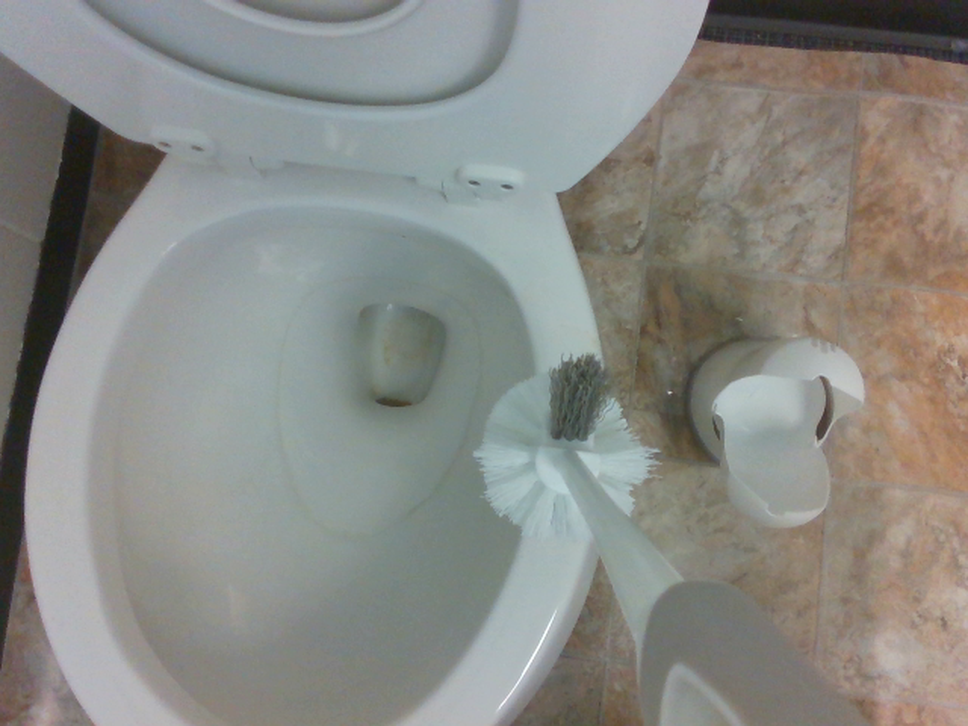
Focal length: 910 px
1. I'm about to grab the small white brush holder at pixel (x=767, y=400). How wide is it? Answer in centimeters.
13.5 centimeters
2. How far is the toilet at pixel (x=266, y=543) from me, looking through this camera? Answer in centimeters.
69.0 centimeters
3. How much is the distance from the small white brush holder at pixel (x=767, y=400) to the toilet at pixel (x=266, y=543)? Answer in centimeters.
44.0 centimeters
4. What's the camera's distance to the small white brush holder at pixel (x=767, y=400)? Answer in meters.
0.809 meters
